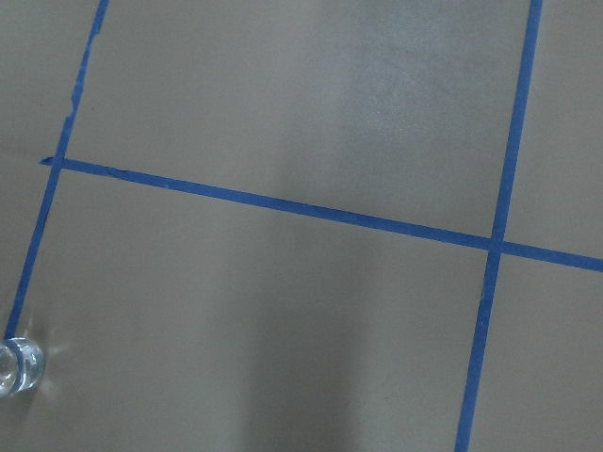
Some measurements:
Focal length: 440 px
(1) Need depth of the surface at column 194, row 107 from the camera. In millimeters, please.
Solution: 404 millimeters
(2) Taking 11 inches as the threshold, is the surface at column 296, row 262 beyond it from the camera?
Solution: yes
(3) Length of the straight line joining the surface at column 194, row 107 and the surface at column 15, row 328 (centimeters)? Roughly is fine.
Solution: 26 centimeters
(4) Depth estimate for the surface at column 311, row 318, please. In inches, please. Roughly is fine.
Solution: 14 inches
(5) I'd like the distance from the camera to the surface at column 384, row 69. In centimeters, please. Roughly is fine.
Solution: 39 centimeters
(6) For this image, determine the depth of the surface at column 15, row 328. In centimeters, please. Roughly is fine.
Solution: 40 centimeters
